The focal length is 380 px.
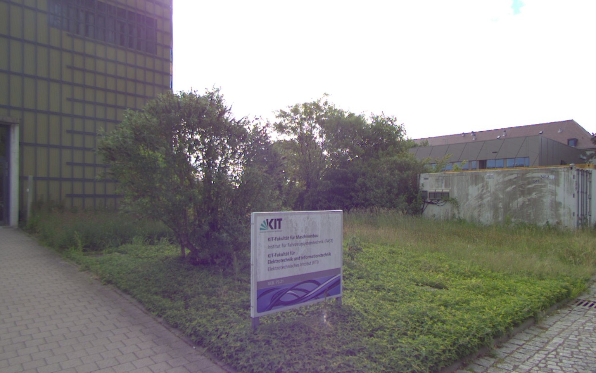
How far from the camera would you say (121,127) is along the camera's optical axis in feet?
18.2

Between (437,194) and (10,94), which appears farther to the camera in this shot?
(437,194)

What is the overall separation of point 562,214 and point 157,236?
13.9 metres

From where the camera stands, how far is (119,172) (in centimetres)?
615

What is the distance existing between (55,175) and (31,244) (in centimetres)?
603

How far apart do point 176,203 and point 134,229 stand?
363 cm

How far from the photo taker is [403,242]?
9787 millimetres

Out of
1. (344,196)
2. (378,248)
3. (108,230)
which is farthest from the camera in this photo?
(344,196)

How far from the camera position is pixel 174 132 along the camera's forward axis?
6.48 metres

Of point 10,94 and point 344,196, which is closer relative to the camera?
point 10,94

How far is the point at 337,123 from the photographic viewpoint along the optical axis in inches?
851

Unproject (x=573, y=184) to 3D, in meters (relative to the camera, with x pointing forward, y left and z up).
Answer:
(14.11, -9.67, 0.07)

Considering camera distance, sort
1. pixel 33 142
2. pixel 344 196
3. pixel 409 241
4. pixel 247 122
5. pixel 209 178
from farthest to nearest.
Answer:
pixel 344 196
pixel 33 142
pixel 409 241
pixel 247 122
pixel 209 178

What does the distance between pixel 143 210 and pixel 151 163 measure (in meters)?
0.77

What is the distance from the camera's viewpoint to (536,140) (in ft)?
180

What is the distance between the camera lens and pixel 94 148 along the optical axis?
5730mm

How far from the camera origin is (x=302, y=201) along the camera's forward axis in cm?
2395

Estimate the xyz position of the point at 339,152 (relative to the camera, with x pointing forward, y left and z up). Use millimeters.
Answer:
(20331, -2162, 1680)

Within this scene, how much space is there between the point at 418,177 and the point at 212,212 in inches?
550

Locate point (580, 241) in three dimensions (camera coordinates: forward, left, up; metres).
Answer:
(9.70, -6.84, -1.29)

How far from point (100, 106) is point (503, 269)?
48.5 ft

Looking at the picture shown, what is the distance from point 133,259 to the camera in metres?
6.96

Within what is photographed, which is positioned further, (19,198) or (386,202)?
(386,202)
